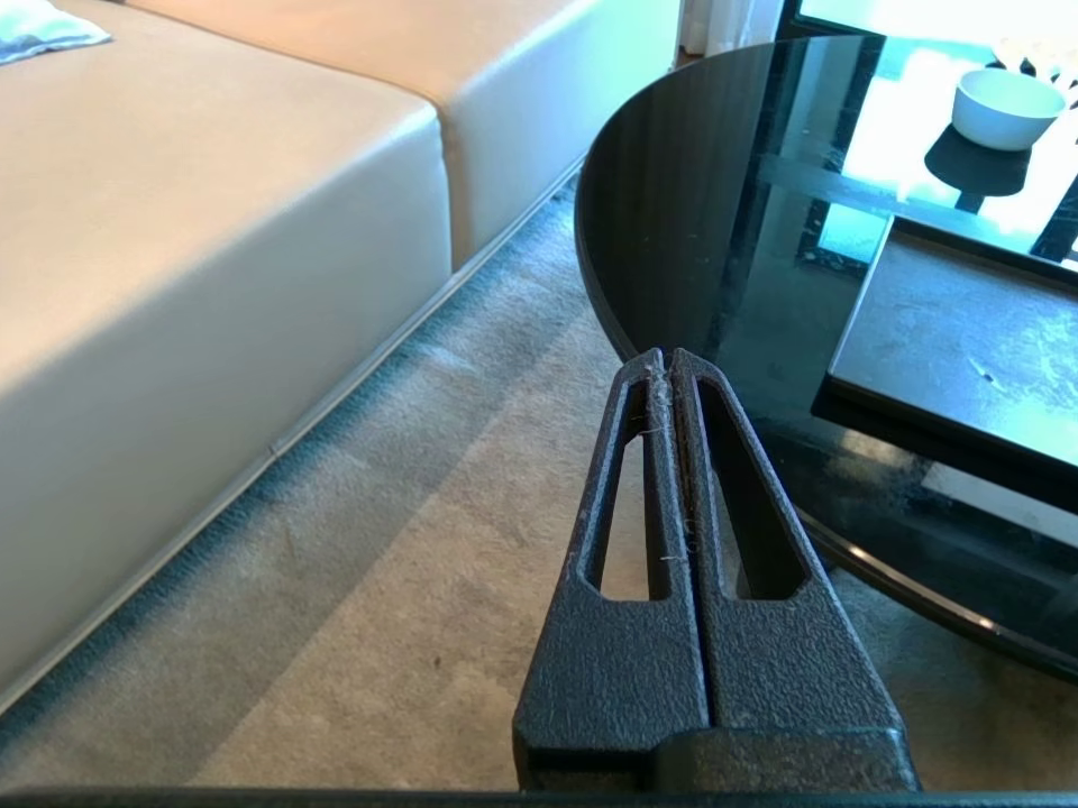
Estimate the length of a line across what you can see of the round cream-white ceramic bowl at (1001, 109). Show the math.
Real span: about 10.3 cm
Edge pixels: (954, 98), (1051, 122)
Span in pixels = sqrt((1051 - 954)^2 + (122 - 98)^2) = 100 px
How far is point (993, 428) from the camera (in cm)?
52.0
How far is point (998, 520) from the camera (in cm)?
47.5
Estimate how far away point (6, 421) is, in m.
0.545
